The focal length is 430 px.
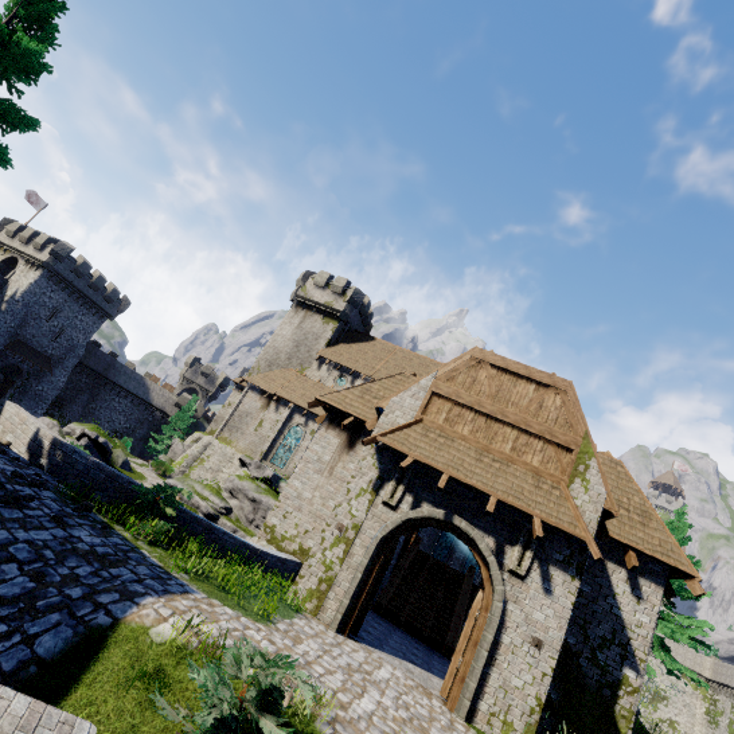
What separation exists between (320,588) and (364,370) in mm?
29860

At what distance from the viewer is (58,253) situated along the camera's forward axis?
43186 mm

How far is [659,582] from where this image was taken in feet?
43.8

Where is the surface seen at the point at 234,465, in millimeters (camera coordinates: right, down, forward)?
(-10762, 7961, 34601)

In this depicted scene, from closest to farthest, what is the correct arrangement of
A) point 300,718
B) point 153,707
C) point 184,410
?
point 153,707, point 300,718, point 184,410

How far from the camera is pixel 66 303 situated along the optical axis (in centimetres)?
4656

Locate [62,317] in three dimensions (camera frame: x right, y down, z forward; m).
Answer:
(-34.33, -5.54, 46.77)

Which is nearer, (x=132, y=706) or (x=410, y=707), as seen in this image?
(x=132, y=706)

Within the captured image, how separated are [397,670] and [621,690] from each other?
648 centimetres

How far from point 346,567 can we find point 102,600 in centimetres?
692

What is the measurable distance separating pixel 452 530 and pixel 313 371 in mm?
31162

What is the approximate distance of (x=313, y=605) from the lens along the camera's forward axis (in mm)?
11499

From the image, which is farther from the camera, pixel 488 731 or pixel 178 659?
pixel 488 731

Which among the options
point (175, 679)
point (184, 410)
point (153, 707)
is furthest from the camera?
point (184, 410)

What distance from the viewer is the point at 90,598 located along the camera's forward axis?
6.02 metres

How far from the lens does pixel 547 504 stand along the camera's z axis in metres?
11.4

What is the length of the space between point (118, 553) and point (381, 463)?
7.17 meters

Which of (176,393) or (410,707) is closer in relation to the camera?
(410,707)

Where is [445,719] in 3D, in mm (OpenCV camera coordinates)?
(1627, 7389, 9349)

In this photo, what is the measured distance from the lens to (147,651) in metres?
5.67

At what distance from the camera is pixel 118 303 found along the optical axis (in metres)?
51.9

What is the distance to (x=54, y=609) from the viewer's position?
5626 mm

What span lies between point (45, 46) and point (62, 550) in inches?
404
